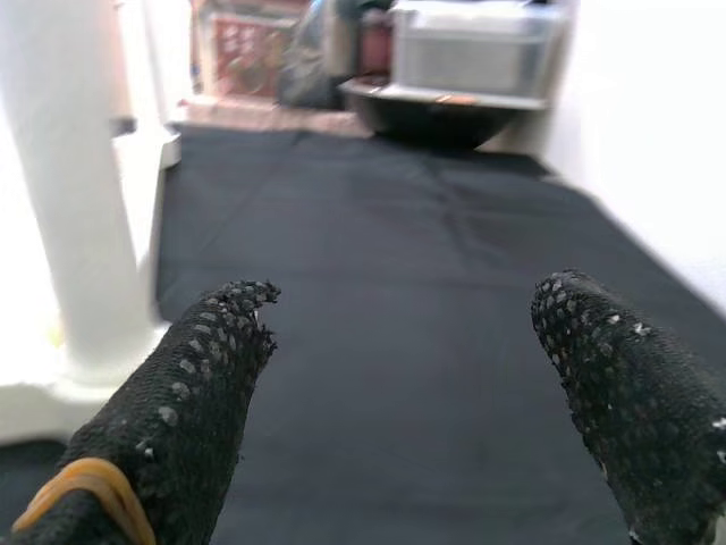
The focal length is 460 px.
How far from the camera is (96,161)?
0.151 m

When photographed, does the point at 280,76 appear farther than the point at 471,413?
Yes

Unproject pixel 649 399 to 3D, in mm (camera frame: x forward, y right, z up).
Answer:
(66, 41, -19)

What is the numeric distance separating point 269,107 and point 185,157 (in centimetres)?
50.1

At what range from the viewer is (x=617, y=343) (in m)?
0.074

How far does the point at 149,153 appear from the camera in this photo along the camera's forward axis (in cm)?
52.5

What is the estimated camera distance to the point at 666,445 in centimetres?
6.2

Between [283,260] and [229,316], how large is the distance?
301 millimetres

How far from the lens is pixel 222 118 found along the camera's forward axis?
1073mm

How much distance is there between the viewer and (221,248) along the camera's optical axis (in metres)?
0.391

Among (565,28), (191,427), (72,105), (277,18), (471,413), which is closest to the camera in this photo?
(191,427)

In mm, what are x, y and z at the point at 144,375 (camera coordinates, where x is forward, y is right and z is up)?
(64, -31, -15)

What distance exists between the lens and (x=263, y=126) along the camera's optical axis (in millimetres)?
1077

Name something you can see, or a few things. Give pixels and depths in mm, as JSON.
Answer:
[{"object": "black cloth", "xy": [386, 249], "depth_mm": 417}]

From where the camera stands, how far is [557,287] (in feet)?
0.305

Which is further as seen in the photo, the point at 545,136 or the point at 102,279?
the point at 545,136

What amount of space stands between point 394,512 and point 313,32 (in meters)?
1.055

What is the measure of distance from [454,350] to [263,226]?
0.235 metres
